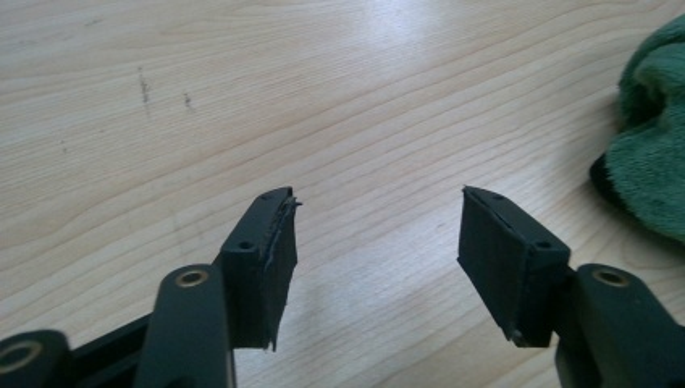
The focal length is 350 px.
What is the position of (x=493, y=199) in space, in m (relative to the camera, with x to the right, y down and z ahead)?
(0.039, 0.001, 0.091)

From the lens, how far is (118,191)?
0.535 ft

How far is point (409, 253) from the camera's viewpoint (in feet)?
0.49

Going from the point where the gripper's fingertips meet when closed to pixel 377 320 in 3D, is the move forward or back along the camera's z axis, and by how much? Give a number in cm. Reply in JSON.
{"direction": "forward", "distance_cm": 2.2}

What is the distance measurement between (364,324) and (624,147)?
127mm

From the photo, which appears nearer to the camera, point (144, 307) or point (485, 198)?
point (485, 198)

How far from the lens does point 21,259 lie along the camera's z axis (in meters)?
0.15

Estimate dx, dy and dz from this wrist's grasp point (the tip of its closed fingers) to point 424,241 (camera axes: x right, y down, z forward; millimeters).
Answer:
(25, 13, 37)

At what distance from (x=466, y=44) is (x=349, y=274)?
6.16 inches

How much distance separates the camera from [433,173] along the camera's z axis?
167 millimetres

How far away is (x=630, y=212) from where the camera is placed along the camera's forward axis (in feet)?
0.48

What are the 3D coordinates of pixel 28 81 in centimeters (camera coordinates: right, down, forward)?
(-17.8, -6.4, 19.7)

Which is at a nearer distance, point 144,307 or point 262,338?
point 262,338

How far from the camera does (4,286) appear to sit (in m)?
0.14

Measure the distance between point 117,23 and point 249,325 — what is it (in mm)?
236

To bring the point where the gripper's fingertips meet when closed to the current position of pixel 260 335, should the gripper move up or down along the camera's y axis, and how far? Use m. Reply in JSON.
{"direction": "down", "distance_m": 0.022}

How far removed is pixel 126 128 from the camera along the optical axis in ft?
0.59

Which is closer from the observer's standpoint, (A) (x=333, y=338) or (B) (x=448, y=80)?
(A) (x=333, y=338)

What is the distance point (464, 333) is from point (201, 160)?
140 millimetres

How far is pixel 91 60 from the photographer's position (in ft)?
0.67

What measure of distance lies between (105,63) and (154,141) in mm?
71

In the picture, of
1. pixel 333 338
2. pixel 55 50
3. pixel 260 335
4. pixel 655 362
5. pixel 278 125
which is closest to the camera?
pixel 655 362

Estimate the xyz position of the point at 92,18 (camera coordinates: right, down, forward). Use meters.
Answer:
(-0.161, -0.113, 0.223)

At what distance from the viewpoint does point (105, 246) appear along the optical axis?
0.494 feet

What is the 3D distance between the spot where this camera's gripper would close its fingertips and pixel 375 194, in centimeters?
4.9

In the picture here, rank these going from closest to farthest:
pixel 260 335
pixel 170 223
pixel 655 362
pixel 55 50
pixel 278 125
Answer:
1. pixel 655 362
2. pixel 260 335
3. pixel 170 223
4. pixel 278 125
5. pixel 55 50

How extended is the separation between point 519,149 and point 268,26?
163 millimetres
